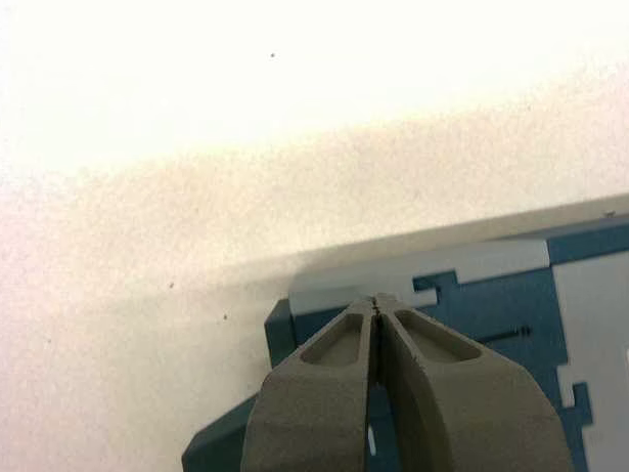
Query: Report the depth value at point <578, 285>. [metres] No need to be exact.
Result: Roughly 0.16 m from the viewpoint.
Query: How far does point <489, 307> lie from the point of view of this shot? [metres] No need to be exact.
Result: Roughly 0.16 m.
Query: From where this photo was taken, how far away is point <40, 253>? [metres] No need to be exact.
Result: 0.25 m, roughly.
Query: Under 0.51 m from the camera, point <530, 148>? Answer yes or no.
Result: yes
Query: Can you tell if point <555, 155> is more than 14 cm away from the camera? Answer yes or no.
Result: yes
